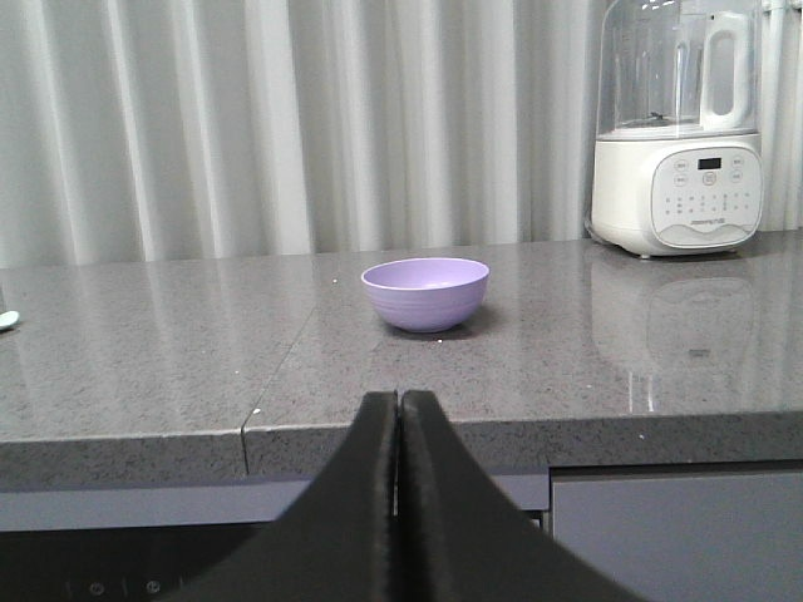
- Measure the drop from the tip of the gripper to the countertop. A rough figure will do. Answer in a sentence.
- The tips are 15 centimeters up.
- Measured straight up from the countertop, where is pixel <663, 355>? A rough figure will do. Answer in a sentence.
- It's 0 centimeters up.
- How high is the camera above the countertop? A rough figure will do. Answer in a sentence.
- It's 21 centimeters up.
